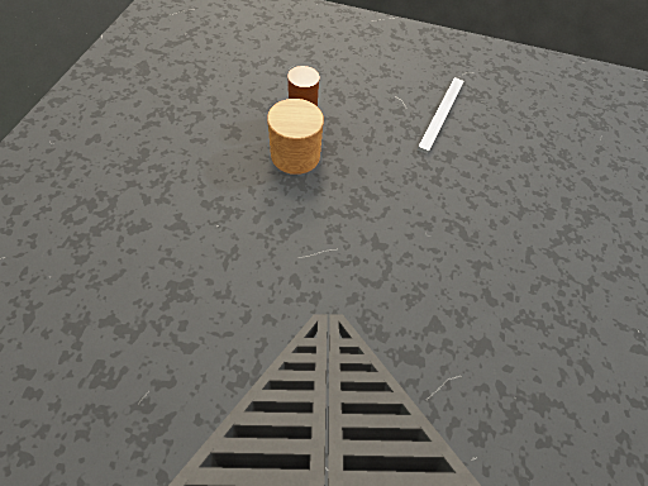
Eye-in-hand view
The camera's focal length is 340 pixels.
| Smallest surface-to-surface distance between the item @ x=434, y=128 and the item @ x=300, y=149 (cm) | 10.8 |
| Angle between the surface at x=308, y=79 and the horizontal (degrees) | 1 |
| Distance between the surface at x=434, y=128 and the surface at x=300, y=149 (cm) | 16.7 |
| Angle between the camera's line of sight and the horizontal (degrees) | 62 |
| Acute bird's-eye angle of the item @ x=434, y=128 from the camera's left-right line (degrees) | 62 |
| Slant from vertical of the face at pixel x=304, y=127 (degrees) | 90 |
